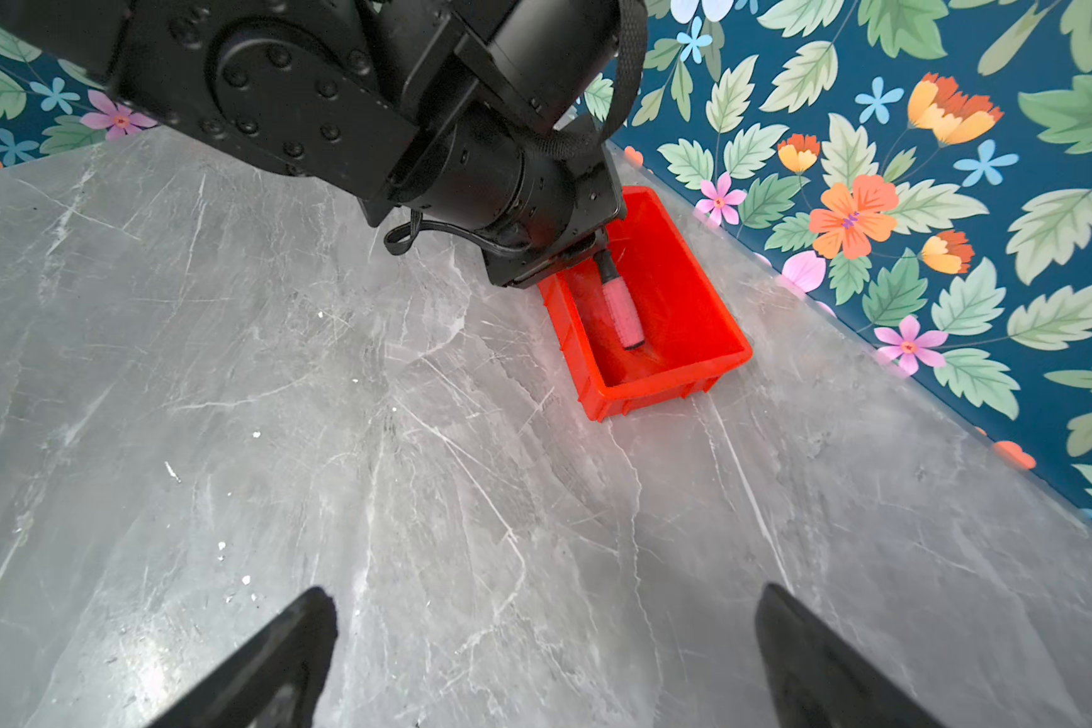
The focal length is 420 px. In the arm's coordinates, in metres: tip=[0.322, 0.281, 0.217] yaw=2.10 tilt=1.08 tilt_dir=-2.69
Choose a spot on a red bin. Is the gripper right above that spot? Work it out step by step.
Red bin: at (696, 344)
Spot straight below the gripper: (478, 659)
Error right in the image: about 0.175 m
Error up in the image: about 0.224 m
Image right, in the arm's axes = (cos(yaw), sin(yaw)) = (cos(2.10), sin(2.10)) = (-0.505, 0.863)
Image up, in the arm's axes = (-sin(yaw), cos(yaw)) = (-0.863, -0.505)
Move = error right * image right + error up * image up = 0.175 * (-0.505, 0.863) + 0.224 * (-0.863, -0.505) = (-0.282, 0.038) m
Target = tip + move = (0.322, 0.281) + (-0.282, 0.038) = (0.040, 0.319) m
Length of the move = sqrt((-0.282)^2 + 0.038^2) = 0.285 m
Lined up (within 0.02 m)? 0.285 >= 0.02, so no
